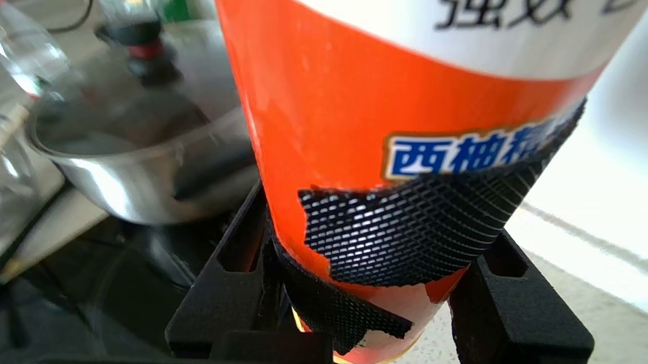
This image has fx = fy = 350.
Prompt: Which of the point at (204, 197) and the steel pot near (126, 165) is at the greater distance from the camera?
a: the steel pot near (126, 165)
b: the point at (204, 197)
Response: b

Prompt: Which sits closer to the camera, the point at (530, 145) or the point at (641, 331), in this frame?
a: the point at (641, 331)
b: the point at (530, 145)
Response: b

Prompt: How much is the distance from the steel pot near (126, 165) to the orange bottle near (392, 148)?
a: 43cm
b: 31cm
c: 22cm
Response: b

Prompt: How far back from the lens is the orange bottle near (392, 148)?
a: 21cm
b: 13cm
c: 8cm
d: 5cm
Response: d

Prompt: Say how far the point at (204, 197) is from the point at (641, 331).
a: 77cm
b: 27cm
c: 38cm
d: 54cm
Response: c

